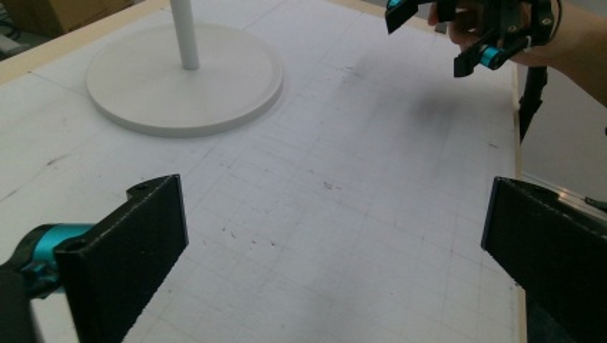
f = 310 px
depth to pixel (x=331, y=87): 15 in
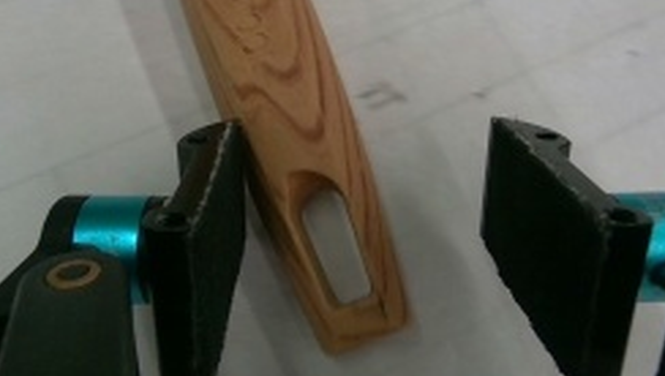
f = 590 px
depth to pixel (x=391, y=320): 4 in
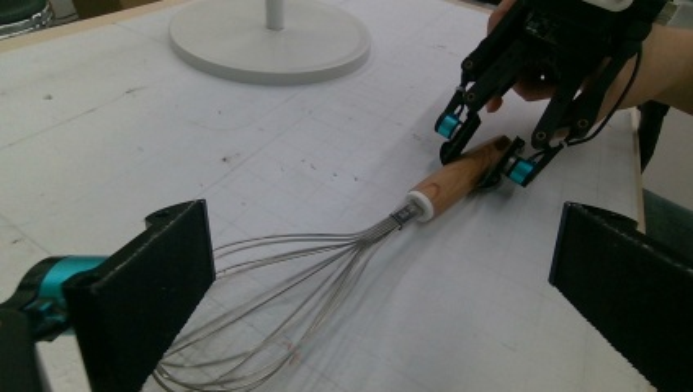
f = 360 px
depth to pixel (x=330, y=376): 6 in
